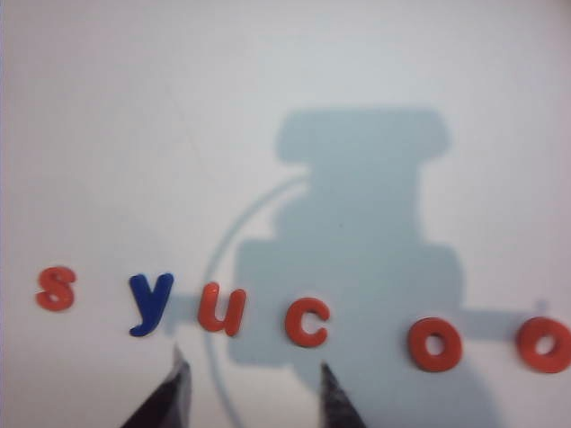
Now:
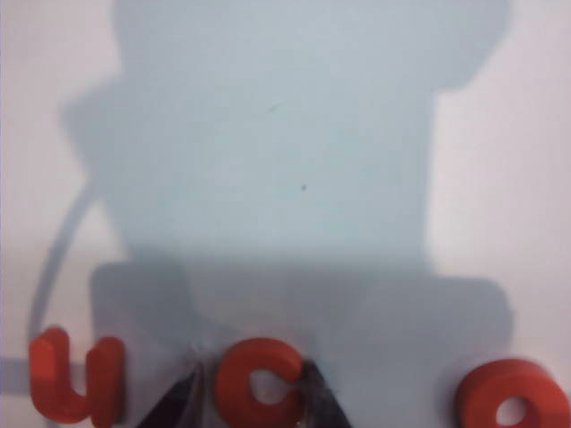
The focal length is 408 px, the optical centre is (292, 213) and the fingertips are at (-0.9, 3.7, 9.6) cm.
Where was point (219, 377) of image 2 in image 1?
[289, 314]
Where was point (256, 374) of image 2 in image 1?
[306, 315]
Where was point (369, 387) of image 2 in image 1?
[360, 329]
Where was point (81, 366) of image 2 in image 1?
[223, 304]
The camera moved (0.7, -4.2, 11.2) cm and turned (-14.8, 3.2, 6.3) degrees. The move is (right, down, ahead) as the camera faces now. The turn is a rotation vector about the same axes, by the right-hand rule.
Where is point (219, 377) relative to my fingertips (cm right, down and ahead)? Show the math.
In image 1: (289, 314)
Lens distortion: small
Corrected for the turn = (289, 314) rotated by (14.8, -3.2, -6.3) degrees = (272, 208)
Shift in y = 208 - 377 = -169 px
Pixels from centre = 208 - 213 = -5 px
Depth = (focal length * move down - pixels from centre * move ahead) / shift = (408 * (-4.2) - (-5) * 11.2) / (-169) = (-1713.6 - (-56)) / (-169) = -1657.6 / (-169) = 9.8 cm
Right of the camera = (x - centre x) * depth / focal length = (219 - 292) * 9.8 / 408 = -1.8 cm
Down from the camera = (y - centre y) * depth / focal length = (377 - 213) * 9.8 / 408 = 3.9 cm
From the fingertips = (right, down, depth) - fingertips = (-1.8, 3.9, 9.8) - (-0.9, 3.7, 9.6) = (-0.9, 0.2, 0.2) cm
Between the fingers? yes
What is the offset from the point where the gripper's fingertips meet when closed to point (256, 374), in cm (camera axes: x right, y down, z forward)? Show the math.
In image 1: (306, 315)
Lens distortion: small
Corrected for the turn = (306, 315) rotated by (14.8, -3.2, -6.3) degrees = (288, 207)
Shift in y = 207 - 374 = -167 px
Pixels from centre = 207 - 213 = -6 px
Depth = (focal length * move down - pixels from centre * move ahead) / shift = (408 * (-4.2) - (-6) * 11.2) / (-167) = (-1713.6 - (-67.2)) / (-167) = -1646.4 / (-167) = 9.9 cm
Right of the camera = (x - centre x) * depth / focal length = (256 - 292) * 9.9 / 408 = -0.9 cm
Down from the camera = (y - centre y) * depth / focal length = (374 - 213) * 9.9 / 408 = 3.9 cm
From the fingertips = (right, down, depth) - fingertips = (-0.9, 3.9, 9.9) - (-0.9, 3.7, 9.6) = (0.0, 0.2, 0.3) cm
Between the fingers? yes
